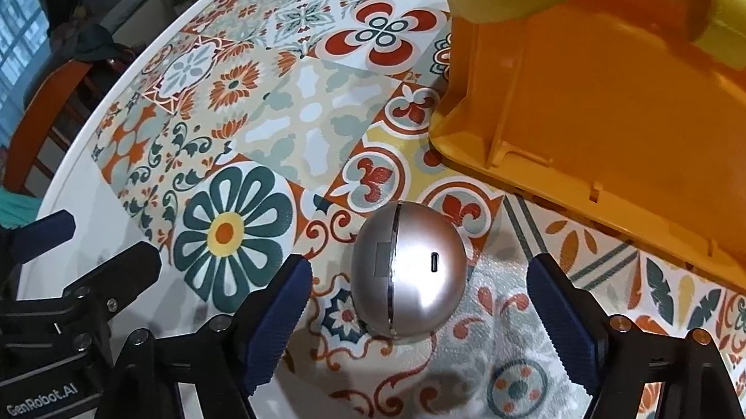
If one sentence says the orange bin at (658, 101) is not left of centre and another says the orange bin at (658, 101) is not right of centre, which sentence is correct, the first or the second?
A) the second
B) the first

B)

Would it be wrong to deny that the patterned tile-print runner at (279, 119) is to the right of the round mouse at (408, 273), from the camera's perspective?
A) no
B) yes

A)

A sideways reach starts at the round mouse at (408, 273) and ends at the patterned tile-print runner at (279, 119). Which image direction is that, left or right?
A) right
B) left

B)

Suppose the lens is sharp at the distance of the patterned tile-print runner at (279, 119). Is the round mouse at (408, 273) blurry from being in front of the focus or behind the focus?
A) in front of the focus
B) behind the focus

A)

